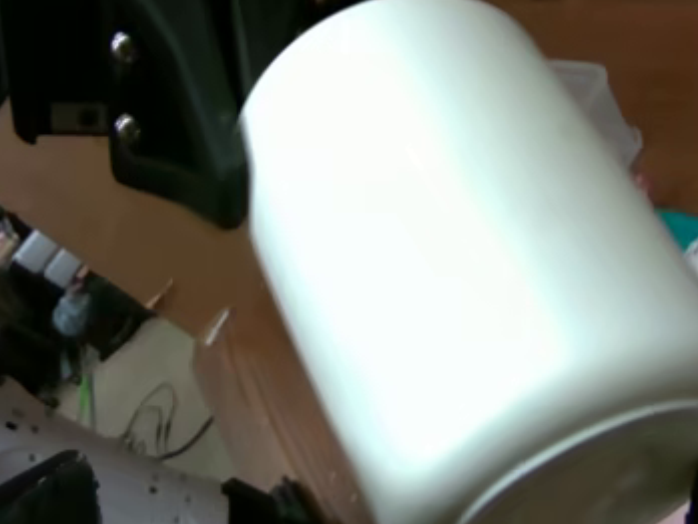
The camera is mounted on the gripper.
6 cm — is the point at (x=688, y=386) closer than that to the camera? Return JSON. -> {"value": false}
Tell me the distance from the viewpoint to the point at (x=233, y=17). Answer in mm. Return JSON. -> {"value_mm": 145}
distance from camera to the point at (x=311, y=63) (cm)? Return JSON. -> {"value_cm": 11.3}
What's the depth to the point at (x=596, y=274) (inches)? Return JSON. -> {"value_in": 3.1}
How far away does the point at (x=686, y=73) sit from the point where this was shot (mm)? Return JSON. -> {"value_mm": 679}
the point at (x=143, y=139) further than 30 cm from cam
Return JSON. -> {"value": false}
